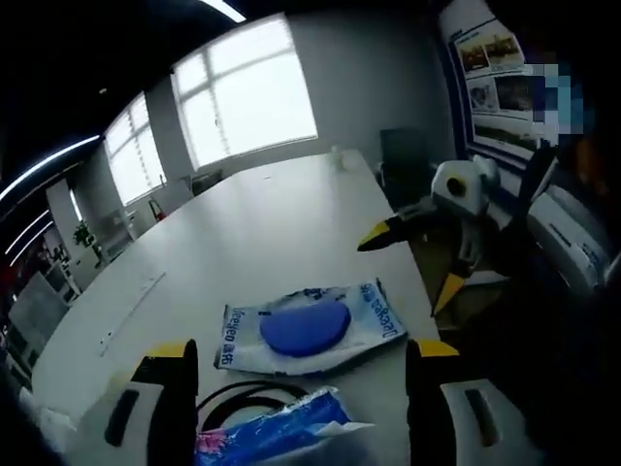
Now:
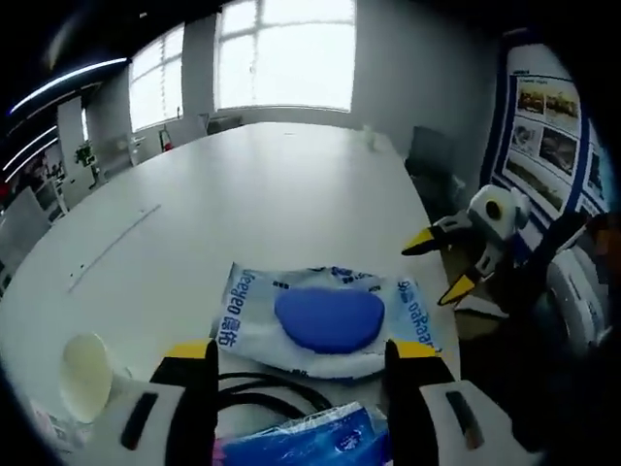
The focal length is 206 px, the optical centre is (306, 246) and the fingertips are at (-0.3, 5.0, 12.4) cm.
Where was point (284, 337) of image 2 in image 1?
[269, 350]
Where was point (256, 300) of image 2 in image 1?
[246, 328]
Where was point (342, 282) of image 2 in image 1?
[313, 299]
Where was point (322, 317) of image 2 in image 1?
[296, 330]
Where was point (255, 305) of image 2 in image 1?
[245, 332]
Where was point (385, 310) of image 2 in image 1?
[350, 312]
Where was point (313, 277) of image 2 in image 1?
[289, 301]
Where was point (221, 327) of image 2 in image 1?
[222, 352]
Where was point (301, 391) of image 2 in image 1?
[290, 391]
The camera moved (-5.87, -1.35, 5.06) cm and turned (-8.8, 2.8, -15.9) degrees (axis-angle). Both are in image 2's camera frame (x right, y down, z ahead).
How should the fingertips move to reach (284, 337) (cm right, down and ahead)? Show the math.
Match in image 1: (269, 350)
Lens distortion: too large to triangulate
Depth by eye ≈ 16.9 cm
Right of the camera ≈ -1.9 cm
Down from the camera ≈ 8.1 cm
From the fingertips = (right, down, depth) - fingertips = (-1.9, 8.1, 16.9) - (-0.3, 5.0, 12.4) = (-1.6, 3.1, 4.5) cm
Between the fingers? no
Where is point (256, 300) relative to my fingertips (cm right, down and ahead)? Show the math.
Match in image 1: (246, 328)
Lens distortion: too large to triangulate
Depth by eye ≈ 19.7 cm
Right of the camera ≈ -5.0 cm
Down from the camera ≈ 5.4 cm
From the fingertips = (right, down, depth) - fingertips = (-5.0, 5.4, 19.7) - (-0.3, 5.0, 12.4) = (-4.7, 0.4, 7.3) cm
Between the fingers? no
